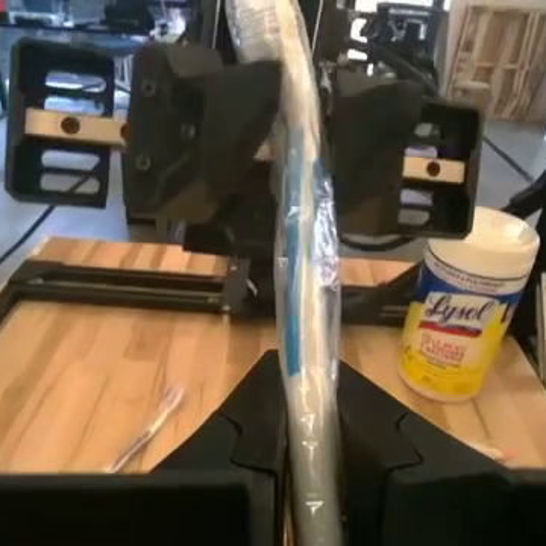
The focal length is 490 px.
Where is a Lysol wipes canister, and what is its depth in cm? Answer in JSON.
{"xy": [475, 267], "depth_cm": 49.2}
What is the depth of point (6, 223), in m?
2.775
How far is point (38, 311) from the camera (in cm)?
69.9
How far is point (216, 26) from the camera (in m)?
0.253
